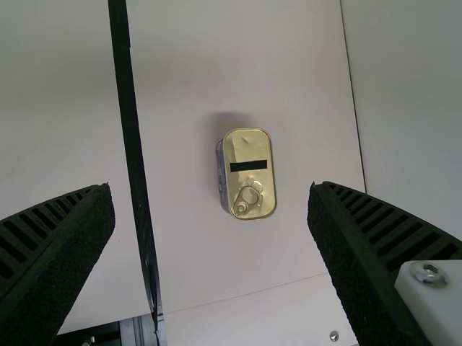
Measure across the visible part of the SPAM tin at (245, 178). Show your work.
Real size ≈ 9.9 cm
Endpoints: (240, 128), (250, 219)
Apparent size = √((250 − 240)² + (219 − 128)²) = 92 px
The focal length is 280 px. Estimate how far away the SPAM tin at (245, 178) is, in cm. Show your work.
Depth = focal length × real size / apparent size = 280 × 9.9 / 92 = 30.1 cm
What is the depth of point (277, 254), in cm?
36.7
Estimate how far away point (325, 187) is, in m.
0.108
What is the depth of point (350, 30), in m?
0.407
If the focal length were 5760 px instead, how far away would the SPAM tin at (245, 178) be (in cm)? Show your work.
Depth = focal length × real size / apparent size = 5760 × 9.9 / 92 = 619.8 cm
